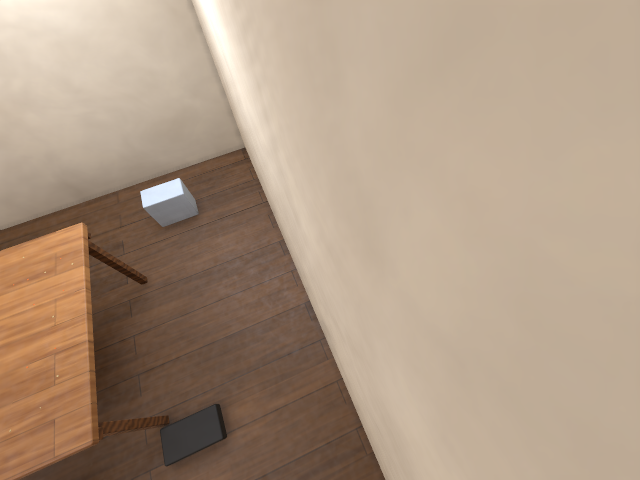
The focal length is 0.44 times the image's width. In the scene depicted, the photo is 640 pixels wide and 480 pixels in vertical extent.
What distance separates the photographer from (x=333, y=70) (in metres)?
0.206

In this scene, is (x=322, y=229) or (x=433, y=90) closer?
(x=433, y=90)

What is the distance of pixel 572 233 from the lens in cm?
8.7

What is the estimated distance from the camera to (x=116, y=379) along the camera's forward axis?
6.530 feet

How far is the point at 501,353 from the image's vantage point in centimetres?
14.5

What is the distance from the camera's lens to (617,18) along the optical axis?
6.1cm

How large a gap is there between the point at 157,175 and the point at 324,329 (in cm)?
218.3

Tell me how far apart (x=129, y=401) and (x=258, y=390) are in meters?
0.838

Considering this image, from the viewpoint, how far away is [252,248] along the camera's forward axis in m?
2.401

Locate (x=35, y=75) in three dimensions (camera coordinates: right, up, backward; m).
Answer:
(-1.760, 1.018, -1.842)

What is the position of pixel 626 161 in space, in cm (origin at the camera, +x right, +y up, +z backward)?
(7.1, 1.8, -6.9)

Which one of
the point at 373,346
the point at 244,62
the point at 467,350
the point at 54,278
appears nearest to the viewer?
the point at 467,350

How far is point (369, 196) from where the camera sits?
0.232 metres

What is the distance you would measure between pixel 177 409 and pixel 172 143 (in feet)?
6.795

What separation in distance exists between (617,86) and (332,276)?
54.2 cm

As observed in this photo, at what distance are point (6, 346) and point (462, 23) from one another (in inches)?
81.59

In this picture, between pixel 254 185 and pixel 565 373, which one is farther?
pixel 254 185

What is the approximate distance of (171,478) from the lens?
1725mm

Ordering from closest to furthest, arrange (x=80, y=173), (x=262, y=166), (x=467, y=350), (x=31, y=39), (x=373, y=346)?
(x=467, y=350) < (x=373, y=346) < (x=262, y=166) < (x=31, y=39) < (x=80, y=173)

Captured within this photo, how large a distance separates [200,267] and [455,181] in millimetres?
2444

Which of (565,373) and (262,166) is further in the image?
(262,166)

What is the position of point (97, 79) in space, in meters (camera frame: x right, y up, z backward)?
(-1.485, 1.071, -1.988)

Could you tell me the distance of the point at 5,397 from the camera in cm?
129.0
